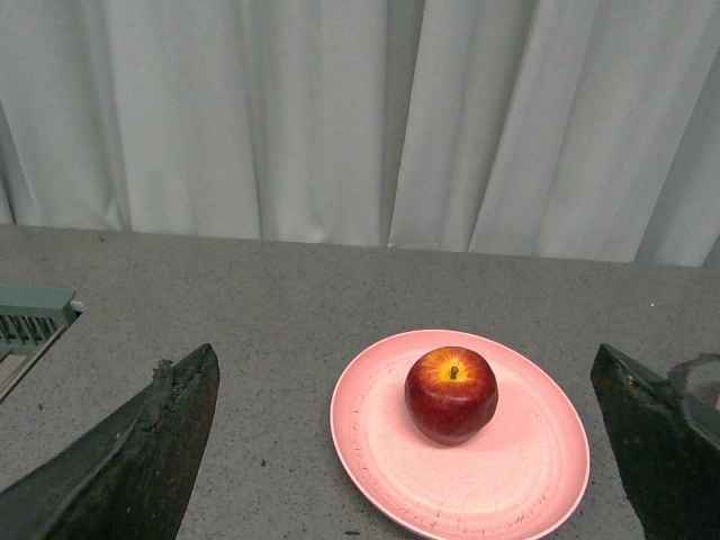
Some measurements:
What is the distance between the camera and the apple at (452, 393) in m?
0.366
Wider than 0.1 meters? I mean the apple at (452, 393).
no
